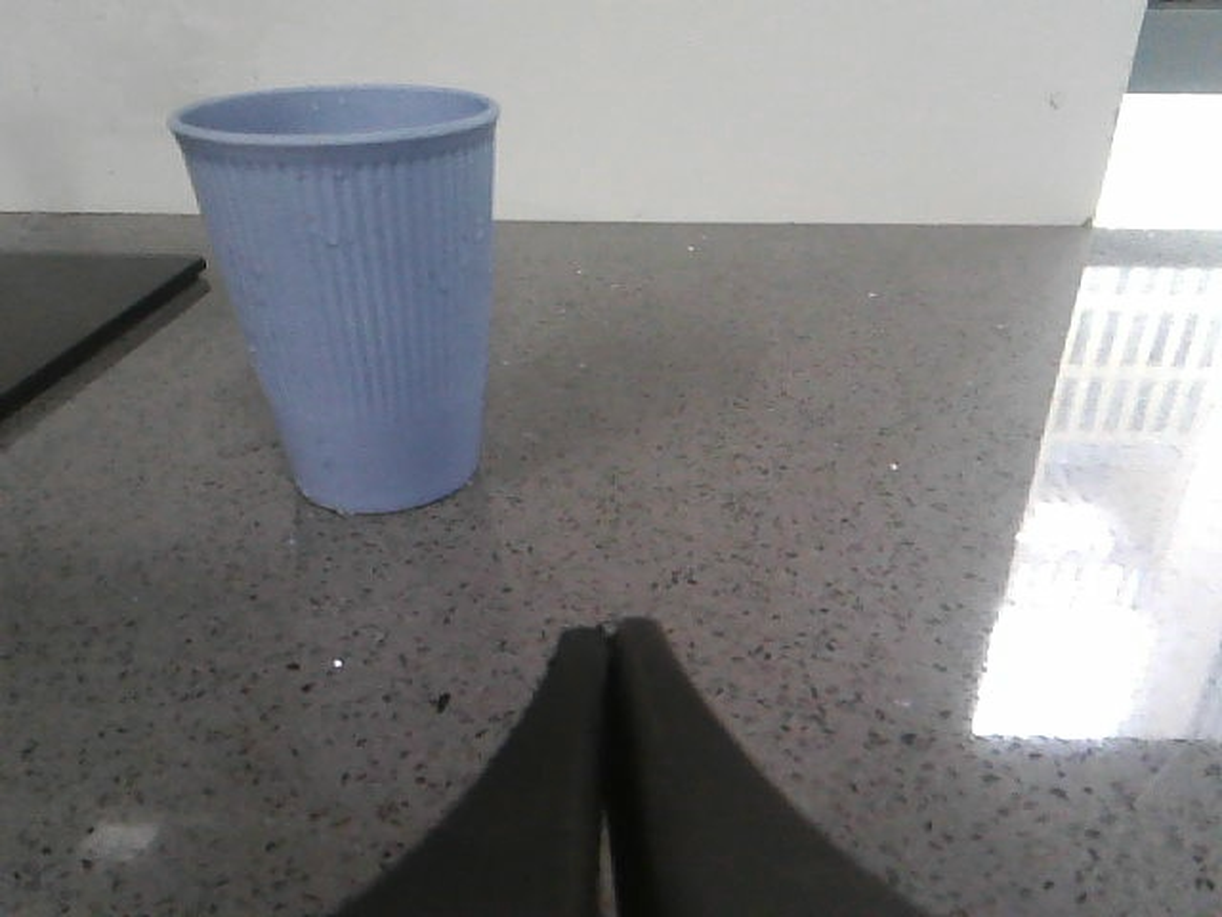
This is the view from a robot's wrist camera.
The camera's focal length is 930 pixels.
<question>Does the light blue ribbed cup surpass 140 millimeters in width?</question>
<answer>no</answer>
<question>Along whichever side is longest, how long is the light blue ribbed cup, in millimeters? Digits only.</question>
<answer>125</answer>
<question>Camera distance of the light blue ribbed cup, in millimeters? Digits only.</question>
<answer>231</answer>
